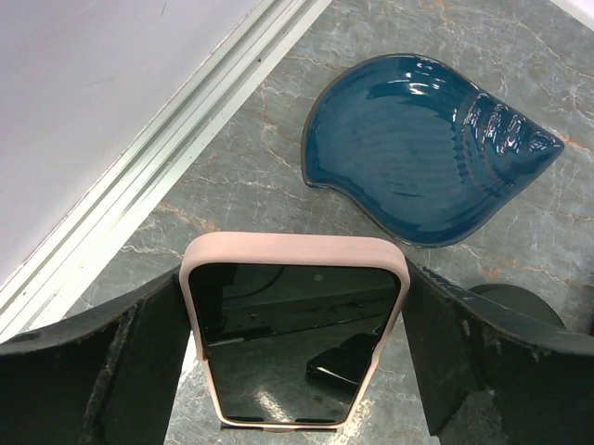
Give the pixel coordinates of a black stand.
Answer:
(520, 306)

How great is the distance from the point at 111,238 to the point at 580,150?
426mm

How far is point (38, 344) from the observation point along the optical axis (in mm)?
68

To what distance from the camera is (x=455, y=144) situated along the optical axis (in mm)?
310

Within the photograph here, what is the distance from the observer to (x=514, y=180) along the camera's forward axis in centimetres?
29.9

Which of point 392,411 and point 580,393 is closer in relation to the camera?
point 580,393

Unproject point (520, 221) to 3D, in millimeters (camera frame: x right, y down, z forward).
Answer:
(193, -3, 319)

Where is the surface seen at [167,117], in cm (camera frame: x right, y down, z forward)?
(-13.1, -10.3, 35.0)

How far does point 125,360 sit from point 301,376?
0.091 meters

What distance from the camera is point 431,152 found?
309 mm

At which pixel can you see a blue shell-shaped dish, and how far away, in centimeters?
(427, 154), 30.9 centimeters

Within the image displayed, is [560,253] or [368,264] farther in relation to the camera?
[560,253]

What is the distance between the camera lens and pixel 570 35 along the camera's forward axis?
1.161ft

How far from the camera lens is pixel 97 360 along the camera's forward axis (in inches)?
3.00

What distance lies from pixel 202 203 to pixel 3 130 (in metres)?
0.137

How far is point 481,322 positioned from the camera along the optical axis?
0.273 ft

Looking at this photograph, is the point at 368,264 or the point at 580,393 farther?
the point at 368,264

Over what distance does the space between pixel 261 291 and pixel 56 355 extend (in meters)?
0.063

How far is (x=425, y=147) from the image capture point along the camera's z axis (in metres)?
0.310

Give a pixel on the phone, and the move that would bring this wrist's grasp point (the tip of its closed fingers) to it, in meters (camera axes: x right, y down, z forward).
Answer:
[294, 357], offset (-0.001, 0.036, -0.001)
